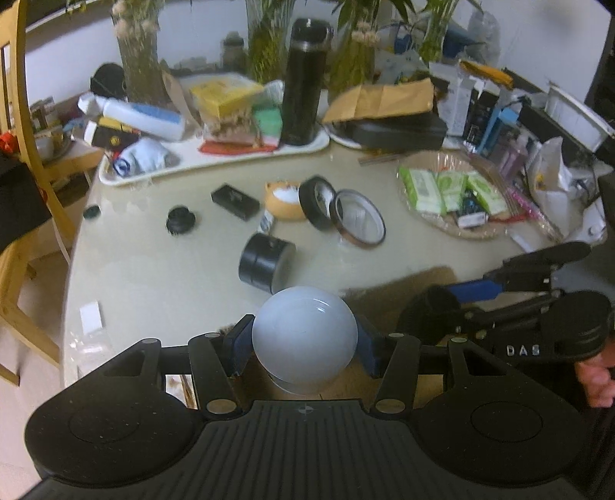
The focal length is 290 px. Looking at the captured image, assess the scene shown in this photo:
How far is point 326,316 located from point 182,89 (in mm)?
496

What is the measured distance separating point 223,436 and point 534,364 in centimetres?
14.4

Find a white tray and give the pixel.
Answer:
(162, 173)

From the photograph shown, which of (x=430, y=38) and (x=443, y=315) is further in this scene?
(x=430, y=38)

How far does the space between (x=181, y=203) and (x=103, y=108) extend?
26.2cm

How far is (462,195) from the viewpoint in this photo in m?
0.402

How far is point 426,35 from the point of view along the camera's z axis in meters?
0.544

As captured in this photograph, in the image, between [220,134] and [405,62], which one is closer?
[220,134]

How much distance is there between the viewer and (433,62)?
58.6 cm

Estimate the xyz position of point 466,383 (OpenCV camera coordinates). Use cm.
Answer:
(4.4, 3.5, 6.4)

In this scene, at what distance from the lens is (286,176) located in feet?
1.463

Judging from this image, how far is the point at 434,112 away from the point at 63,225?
1.030 meters

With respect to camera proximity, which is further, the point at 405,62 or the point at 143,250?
the point at 405,62

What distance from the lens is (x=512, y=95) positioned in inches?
22.47

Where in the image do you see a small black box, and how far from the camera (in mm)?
[235,201], 375 mm

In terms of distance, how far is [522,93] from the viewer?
543 mm

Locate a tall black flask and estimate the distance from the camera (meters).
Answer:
(304, 81), 0.405 meters

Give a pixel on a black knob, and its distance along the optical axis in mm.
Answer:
(181, 223), 339 mm

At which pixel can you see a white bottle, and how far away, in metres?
(304, 327), 0.126 metres

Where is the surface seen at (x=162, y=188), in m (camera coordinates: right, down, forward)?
(-0.223, -0.106, 0.399)

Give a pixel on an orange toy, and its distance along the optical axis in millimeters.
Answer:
[283,200], 344 millimeters

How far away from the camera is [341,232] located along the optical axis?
1.141 ft

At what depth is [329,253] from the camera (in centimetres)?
35.9
